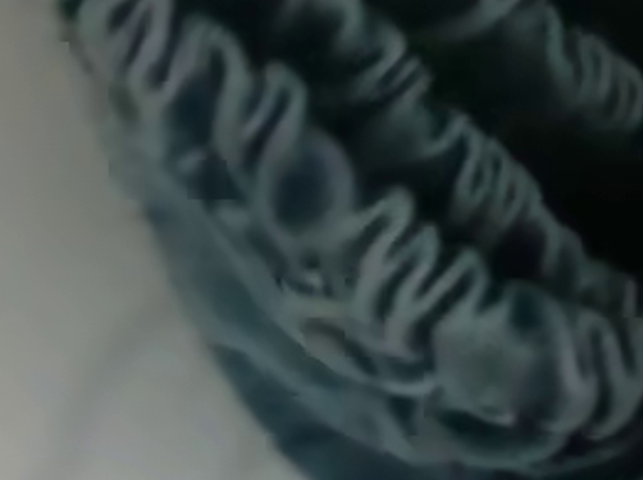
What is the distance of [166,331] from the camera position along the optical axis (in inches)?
12.04

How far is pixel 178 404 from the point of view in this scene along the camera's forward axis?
308mm

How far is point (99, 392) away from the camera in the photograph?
0.985 ft

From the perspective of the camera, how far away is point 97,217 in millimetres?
297

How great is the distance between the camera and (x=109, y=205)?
0.297 m

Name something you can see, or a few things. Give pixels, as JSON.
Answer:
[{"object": "waistband", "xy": [528, 264]}]

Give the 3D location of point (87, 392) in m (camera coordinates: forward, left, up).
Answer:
(0.299, 0.044, -0.029)

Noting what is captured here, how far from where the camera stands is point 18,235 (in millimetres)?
291

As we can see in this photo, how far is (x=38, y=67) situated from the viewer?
29.1 cm

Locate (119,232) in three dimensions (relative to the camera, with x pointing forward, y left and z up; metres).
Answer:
(0.299, 0.038, 0.001)

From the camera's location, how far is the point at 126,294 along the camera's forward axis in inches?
11.85
